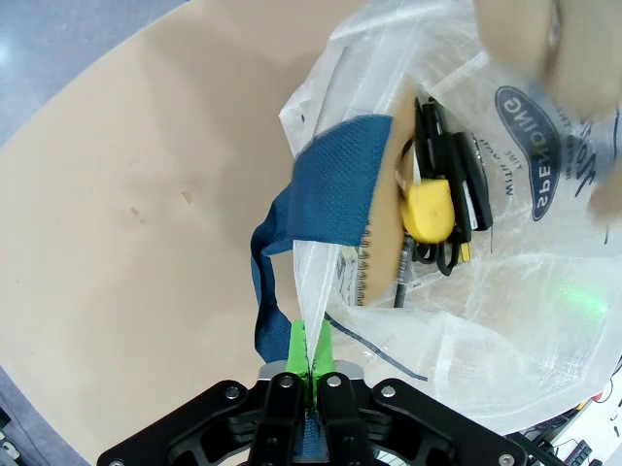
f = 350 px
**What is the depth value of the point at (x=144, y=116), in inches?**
Looks like 12.8 in.

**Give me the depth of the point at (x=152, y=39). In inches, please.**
12.3 in, roughly.

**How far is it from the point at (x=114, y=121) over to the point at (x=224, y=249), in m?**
Roughly 0.185 m.

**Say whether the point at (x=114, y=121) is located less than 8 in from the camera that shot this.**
No.

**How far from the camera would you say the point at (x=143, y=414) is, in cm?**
Somewhere near 37.8 cm.

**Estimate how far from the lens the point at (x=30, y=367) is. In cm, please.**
Approximately 34.5 cm.

